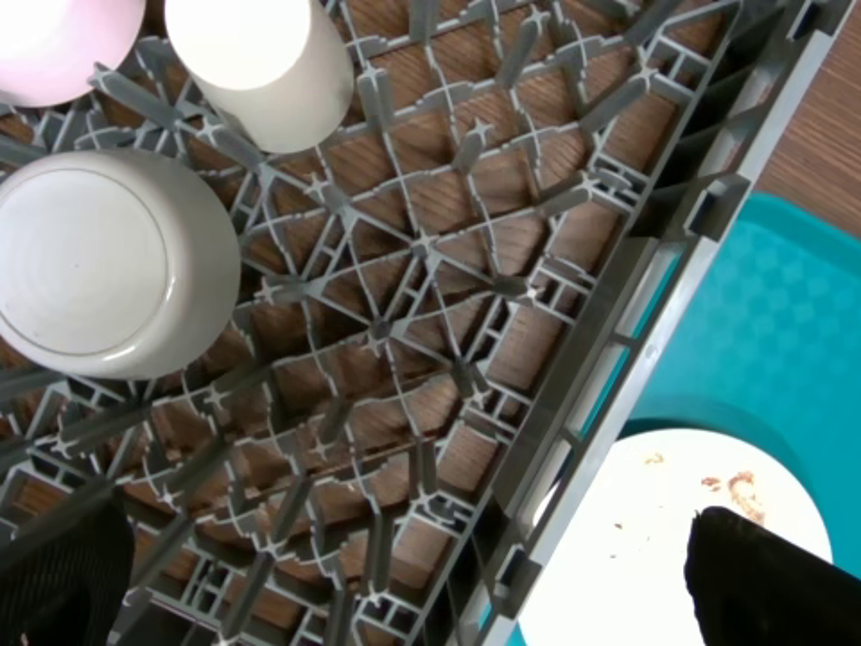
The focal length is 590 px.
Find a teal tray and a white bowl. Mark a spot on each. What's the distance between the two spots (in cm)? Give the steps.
Teal tray: pixel (795, 370), depth ~ 35.2 cm
White bowl: pixel (106, 244), depth ~ 25.0 cm
Offset in the image plane ~ 37.0 cm
Depth offset = 35.2 - 25.0 = 10.2 cm
Distance = sqrt(offset in the image plane**2 + depth offset**2) = sqrt(37.0**2 + 10.2**2) = 38.4 cm
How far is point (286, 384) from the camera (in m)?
0.349
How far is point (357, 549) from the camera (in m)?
0.354
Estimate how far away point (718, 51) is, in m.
0.321
